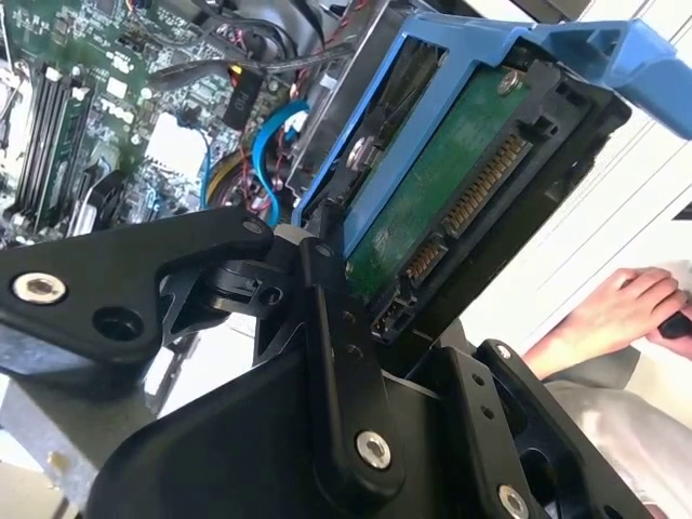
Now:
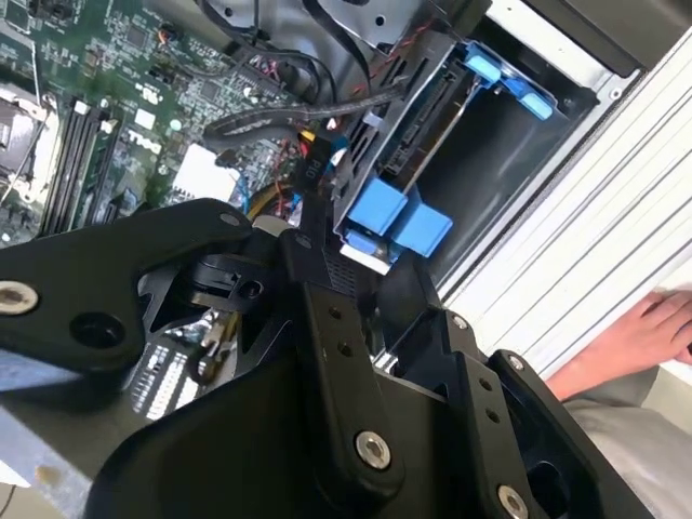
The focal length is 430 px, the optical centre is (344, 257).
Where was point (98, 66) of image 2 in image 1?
[69, 34]
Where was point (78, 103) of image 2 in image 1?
[49, 69]
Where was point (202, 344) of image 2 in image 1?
hidden
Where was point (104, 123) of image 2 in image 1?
[75, 90]
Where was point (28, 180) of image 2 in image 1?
[3, 147]
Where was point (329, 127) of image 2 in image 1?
[292, 93]
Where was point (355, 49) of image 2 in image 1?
[307, 10]
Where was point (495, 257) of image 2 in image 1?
hidden
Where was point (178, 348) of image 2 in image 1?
hidden
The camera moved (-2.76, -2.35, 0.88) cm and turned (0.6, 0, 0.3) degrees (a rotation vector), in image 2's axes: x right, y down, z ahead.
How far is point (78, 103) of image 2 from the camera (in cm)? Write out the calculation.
Match in image 1: (49, 69)
Lens distortion: small
Corrected for the turn = (49, 69) rotated by (-0.6, 0, -0.3) degrees = (49, 76)
Parallax in x = 49 - 78 = -29 px
Pixels from centre = 49 - 344 = -295 px
Depth = (focal length * move right - pixels from centre * move ahead) / parallax = (430 * (-2.76) - (-295) * 0.88) / (-29) = (-1186.8 - (-259.6)) / (-29) = -927.2 / (-29) = 32.0 cm
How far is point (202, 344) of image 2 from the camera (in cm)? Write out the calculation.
Match in image 1: hidden, so can't triangulate
Depth ~ 43.1 cm
